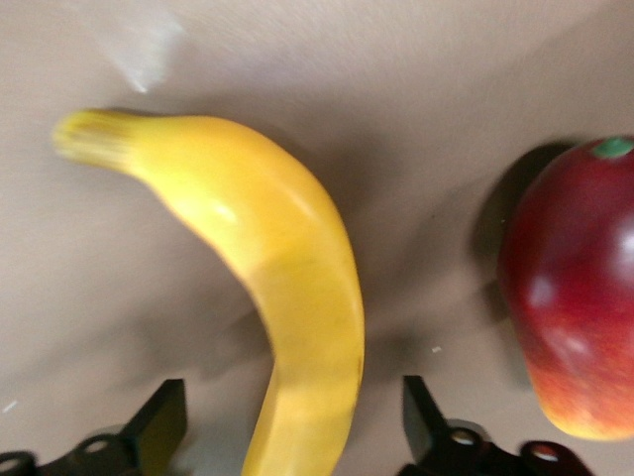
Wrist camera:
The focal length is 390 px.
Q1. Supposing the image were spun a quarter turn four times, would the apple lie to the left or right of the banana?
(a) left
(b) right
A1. b

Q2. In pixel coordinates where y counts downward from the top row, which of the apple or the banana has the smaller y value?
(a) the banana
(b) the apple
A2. a

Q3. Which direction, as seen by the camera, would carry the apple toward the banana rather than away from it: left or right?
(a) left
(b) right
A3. a

